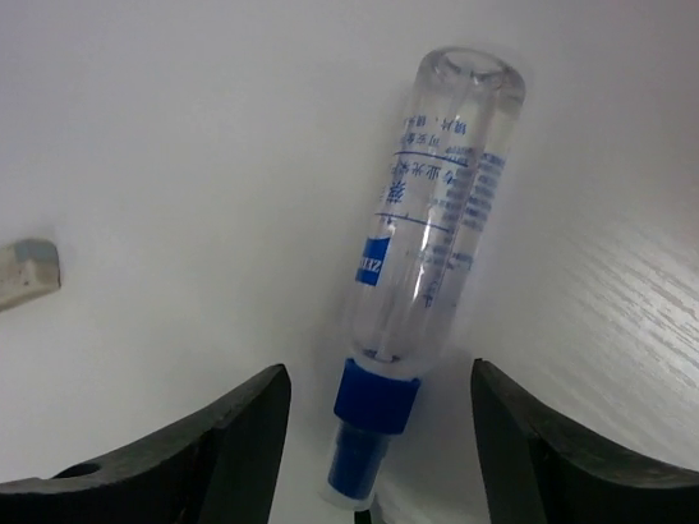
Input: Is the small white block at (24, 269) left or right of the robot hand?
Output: left
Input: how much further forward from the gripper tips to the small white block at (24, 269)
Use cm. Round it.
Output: 5 cm
